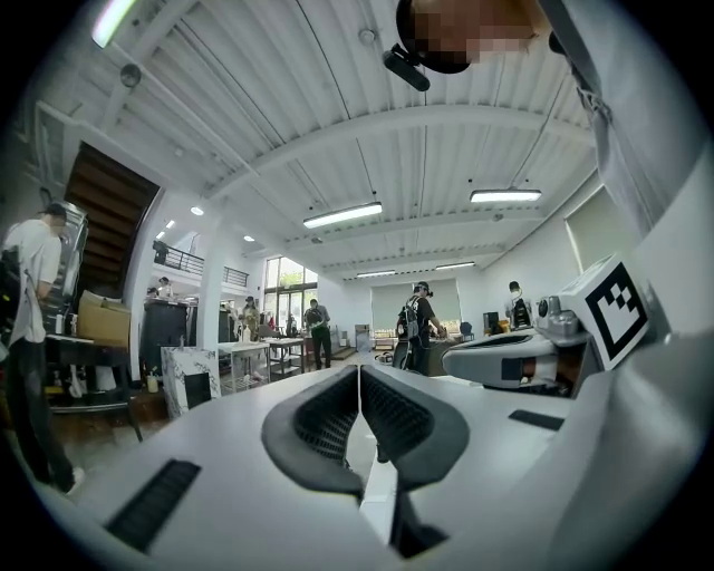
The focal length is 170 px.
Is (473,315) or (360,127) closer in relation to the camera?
(360,127)

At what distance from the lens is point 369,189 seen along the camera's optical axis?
219.1 centimetres

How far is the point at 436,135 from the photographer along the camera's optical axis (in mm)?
1332

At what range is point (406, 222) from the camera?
2.88m

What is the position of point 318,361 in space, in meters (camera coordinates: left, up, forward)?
(0.929, -1.873, 3.779)

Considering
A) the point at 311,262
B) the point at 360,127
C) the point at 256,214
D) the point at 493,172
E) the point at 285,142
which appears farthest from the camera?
the point at 311,262

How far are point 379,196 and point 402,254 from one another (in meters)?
2.47

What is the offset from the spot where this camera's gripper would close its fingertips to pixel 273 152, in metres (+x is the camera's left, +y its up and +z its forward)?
(0.898, 1.469, 1.307)

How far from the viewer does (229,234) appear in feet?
6.95

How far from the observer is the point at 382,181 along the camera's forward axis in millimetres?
2046

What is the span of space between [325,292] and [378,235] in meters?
3.04

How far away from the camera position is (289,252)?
12.059 ft

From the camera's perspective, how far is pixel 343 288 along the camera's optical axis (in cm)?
561.8

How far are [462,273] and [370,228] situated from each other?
3.75m

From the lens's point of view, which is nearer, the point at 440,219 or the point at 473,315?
the point at 440,219

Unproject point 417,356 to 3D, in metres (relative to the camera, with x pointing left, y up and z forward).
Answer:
(-0.784, -0.936, 2.009)

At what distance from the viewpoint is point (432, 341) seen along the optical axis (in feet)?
6.95

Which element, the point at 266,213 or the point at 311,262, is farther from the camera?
the point at 311,262

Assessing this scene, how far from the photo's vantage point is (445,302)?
503.8 centimetres

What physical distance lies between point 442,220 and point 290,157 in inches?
100.93

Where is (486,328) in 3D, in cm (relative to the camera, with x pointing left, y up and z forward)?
(-430.7, -147.3, 468.4)

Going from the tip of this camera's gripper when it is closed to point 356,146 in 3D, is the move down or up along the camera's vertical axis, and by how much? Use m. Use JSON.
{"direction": "up", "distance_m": 1.550}

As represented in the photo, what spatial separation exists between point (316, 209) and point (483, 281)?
17.598ft

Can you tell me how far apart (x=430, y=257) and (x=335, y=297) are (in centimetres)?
324.7

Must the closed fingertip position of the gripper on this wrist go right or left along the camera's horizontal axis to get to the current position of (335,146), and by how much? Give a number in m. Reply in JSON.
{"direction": "left", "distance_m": 0.245}

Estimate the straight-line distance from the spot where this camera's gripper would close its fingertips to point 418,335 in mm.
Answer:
2178

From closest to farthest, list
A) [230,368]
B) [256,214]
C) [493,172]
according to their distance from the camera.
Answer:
[493,172], [230,368], [256,214]
